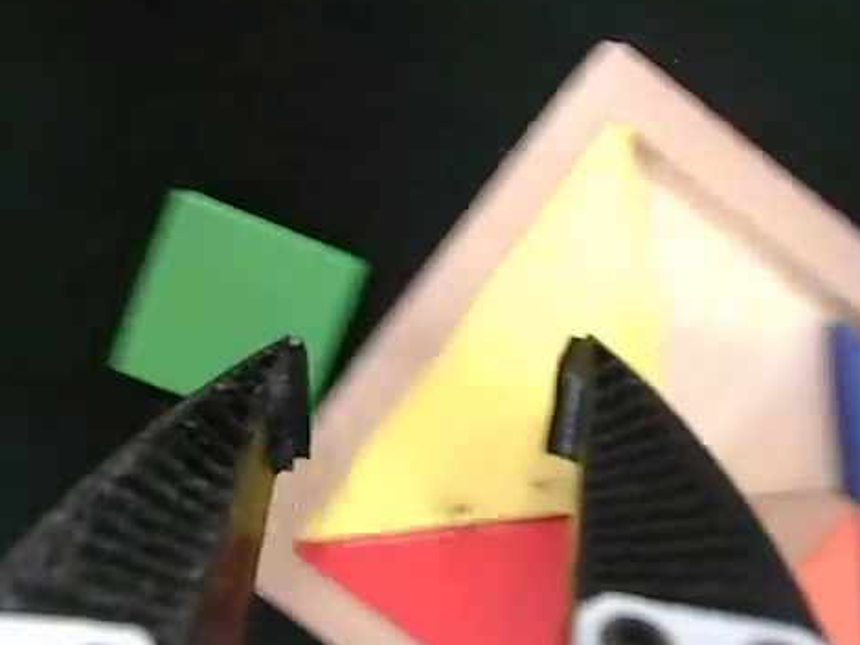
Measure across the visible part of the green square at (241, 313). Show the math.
Actual span ~ 3.9 cm
Opposite edges: (140, 276), (336, 349)
Span in the image = sqrt((336 - 140)**2 + (349 - 276)**2) = 209 px
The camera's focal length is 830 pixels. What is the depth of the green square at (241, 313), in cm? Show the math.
Distance = focal length * actual span / span in the image = 830 * 3.9 / 209 = 15.5 cm
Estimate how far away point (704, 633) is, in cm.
7.7
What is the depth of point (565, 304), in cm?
15.4
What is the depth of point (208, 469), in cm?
10.2
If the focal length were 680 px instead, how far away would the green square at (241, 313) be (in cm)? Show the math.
Distance = focal length * actual span / span in the image = 680 * 3.9 / 209 = 12.7 cm
